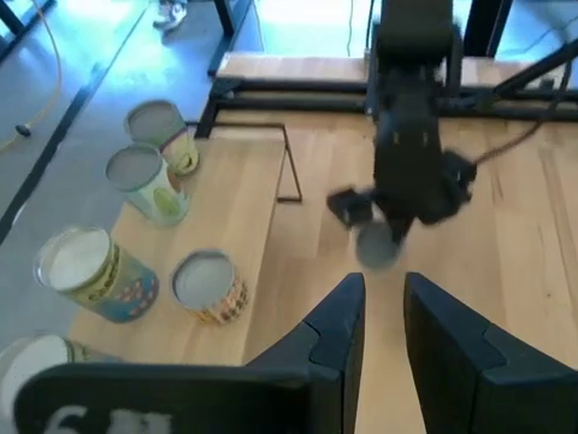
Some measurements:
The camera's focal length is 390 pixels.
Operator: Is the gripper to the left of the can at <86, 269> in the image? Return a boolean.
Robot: False
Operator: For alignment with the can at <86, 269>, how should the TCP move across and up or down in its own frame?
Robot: Left by 24.7 centimeters / down by 10.6 centimeters.
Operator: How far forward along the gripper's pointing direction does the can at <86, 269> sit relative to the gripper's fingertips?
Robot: 21.8 centimeters.
